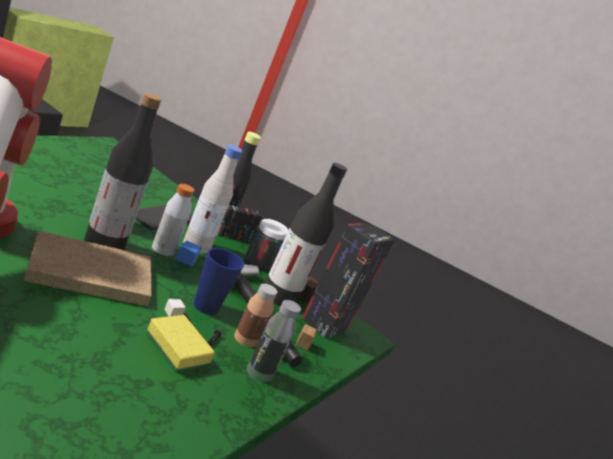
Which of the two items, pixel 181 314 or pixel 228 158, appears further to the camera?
pixel 228 158

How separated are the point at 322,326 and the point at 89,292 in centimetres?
43.2

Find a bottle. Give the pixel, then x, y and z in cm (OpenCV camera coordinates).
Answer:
(306, 240), at (-0.1, 2.1, 113.7)

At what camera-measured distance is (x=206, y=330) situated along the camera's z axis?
1.019 metres

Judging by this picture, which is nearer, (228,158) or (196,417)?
(196,417)

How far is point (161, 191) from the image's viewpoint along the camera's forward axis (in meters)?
1.447

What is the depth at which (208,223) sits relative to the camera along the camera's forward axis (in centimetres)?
122.4

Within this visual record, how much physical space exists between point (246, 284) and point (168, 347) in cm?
28.2

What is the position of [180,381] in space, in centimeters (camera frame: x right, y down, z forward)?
(-18.5, 22.3, 88.0)

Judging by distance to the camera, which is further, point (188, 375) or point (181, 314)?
point (181, 314)

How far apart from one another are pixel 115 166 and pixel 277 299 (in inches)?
15.64

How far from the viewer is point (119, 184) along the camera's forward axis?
1.041 meters

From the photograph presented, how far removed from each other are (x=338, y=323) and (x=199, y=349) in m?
0.330

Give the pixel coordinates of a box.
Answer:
(239, 224)

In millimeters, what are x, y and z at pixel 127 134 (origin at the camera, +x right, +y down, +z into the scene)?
(-308, -164, 1035)

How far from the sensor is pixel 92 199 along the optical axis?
1.268 metres

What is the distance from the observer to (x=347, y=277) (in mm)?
1116

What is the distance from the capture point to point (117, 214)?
41.92 inches

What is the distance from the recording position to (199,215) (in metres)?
1.222
